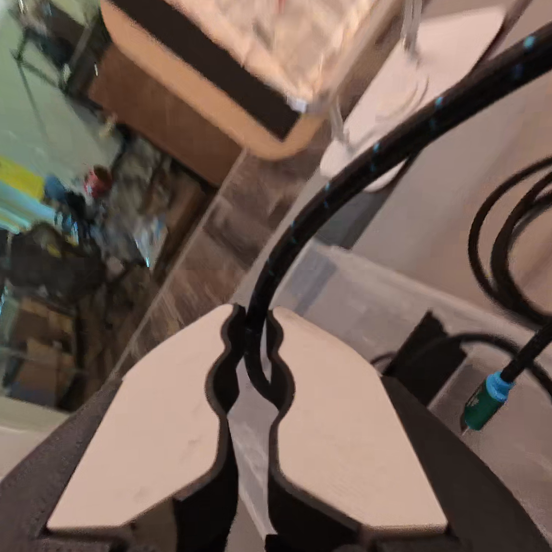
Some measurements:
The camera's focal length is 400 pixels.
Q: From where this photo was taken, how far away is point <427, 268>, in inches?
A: Around 16.3in
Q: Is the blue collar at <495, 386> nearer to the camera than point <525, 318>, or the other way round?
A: The blue collar at <495, 386>
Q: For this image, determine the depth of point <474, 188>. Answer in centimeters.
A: Around 42.1cm
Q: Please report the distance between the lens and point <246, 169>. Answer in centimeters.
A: Around 277.3cm
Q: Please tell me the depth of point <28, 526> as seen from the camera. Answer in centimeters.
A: Around 5.6cm
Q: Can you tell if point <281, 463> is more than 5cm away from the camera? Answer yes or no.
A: Yes
